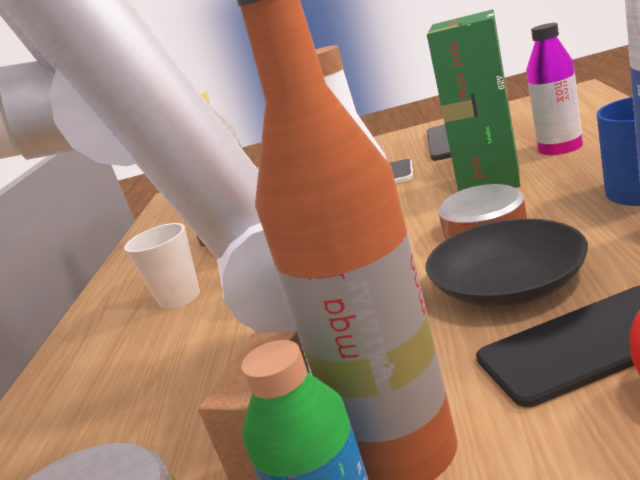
Input: For this image, determine the depth of the spot at pixel (514, 161). Use cm.
Output: 73.3 centimetres
Input: distance from the spot at pixel (227, 424) to the can at (480, 207)? Use cm.
Output: 37.2 centimetres
Input: Now find how far the cup at (165, 264) is from the bottle at (553, 93). Use cm.
Output: 48.9 centimetres
Input: Determine whether the can at (480, 207) is positioned at a distance of less than 35 centimetres from the camera. True or false?
Output: False
Input: Kindly provide the distance between the spot at pixel (79, 141) and the bowl at (507, 261). Use cm.
Output: 37.9 centimetres
